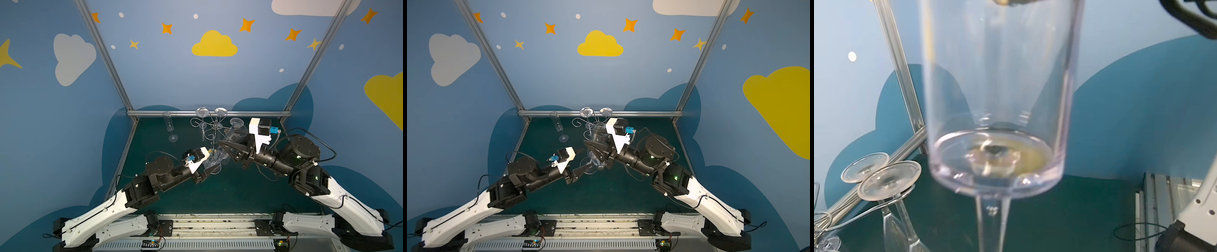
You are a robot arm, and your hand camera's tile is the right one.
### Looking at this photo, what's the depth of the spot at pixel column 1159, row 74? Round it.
About 0.64 meters from the camera.

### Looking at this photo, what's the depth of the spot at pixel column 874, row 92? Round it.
About 0.73 meters from the camera.

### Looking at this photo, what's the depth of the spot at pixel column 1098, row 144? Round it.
About 0.75 meters from the camera.

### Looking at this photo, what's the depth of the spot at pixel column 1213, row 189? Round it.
About 0.41 meters from the camera.

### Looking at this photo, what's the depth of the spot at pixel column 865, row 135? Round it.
About 0.71 meters from the camera.

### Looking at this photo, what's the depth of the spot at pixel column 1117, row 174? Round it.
About 0.78 meters from the camera.

